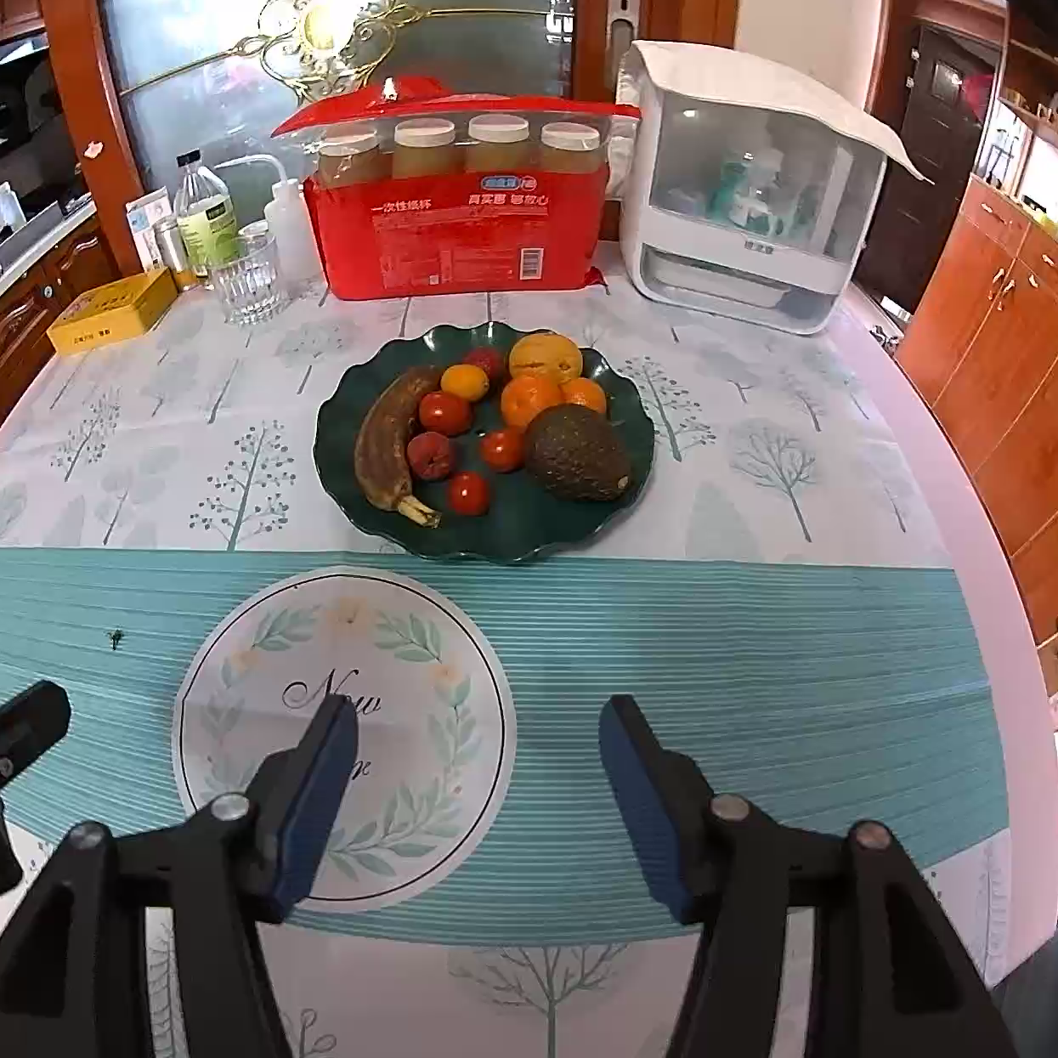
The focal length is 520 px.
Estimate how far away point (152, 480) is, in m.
0.367
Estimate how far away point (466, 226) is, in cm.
41.2
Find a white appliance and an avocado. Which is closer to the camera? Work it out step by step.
White appliance: at (756, 170), depth: about 33.3 cm
Avocado: at (572, 450), depth: about 29.8 cm
Depths: 29.8 < 33.3
Closer: avocado
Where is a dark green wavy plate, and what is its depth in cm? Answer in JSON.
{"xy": [525, 523], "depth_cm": 32.3}
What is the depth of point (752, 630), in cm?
29.2
